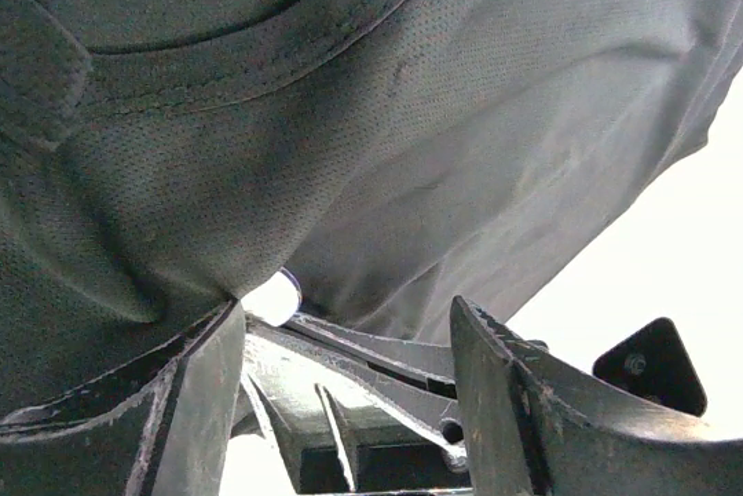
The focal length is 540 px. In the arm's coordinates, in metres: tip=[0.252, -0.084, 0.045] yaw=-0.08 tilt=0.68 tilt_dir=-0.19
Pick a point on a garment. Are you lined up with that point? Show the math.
Garment: at (418, 137)
Spot straight below the gripper: (287, 248)
Offset right in the picture ~ 0.052 m
Offset up in the picture ~ 0.013 m
Picture right, in the arm's axes = (cos(yaw), sin(yaw)) = (cos(-0.08), sin(-0.08)) = (0.997, -0.080)
Picture up, in the arm's axes = (-sin(yaw), cos(yaw)) = (0.080, 0.997)
Move = offset right * picture right + offset up * picture up = 0.052 * (0.997, -0.080) + 0.013 * (0.080, 0.997) = (0.053, 0.009) m
Goal = tip + move = (0.252, -0.084) + (0.053, 0.009) = (0.305, -0.075) m
Length of the move = sqrt(0.053**2 + 0.009**2) = 0.054 m
Lined up (within 0.02 m)? 0.054 >= 0.02, so no
